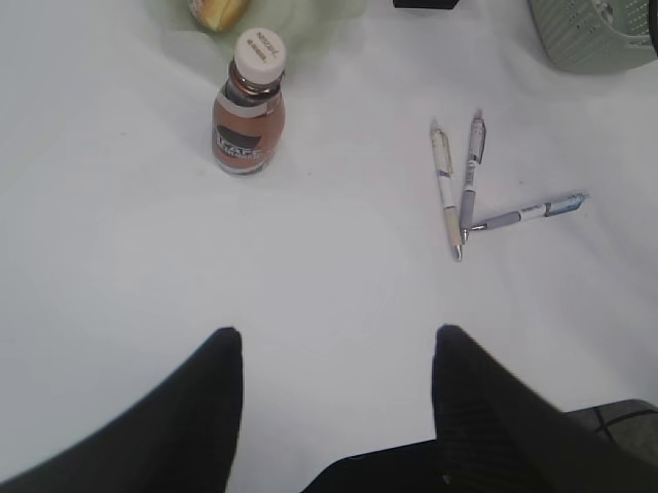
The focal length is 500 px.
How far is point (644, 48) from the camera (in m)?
0.522
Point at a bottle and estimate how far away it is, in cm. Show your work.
Location: (248, 112)
Opposite edges: (216, 100), (283, 102)
Size in the image = √((283 - 216)² + (102 - 100)²) = 67 px
Physical size ≈ 5.0 cm
Depth = focal length · physical size / size in the image = 500 · 5.0 / 67 = 37.3 cm
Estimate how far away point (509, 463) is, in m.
0.075
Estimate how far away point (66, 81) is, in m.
0.452
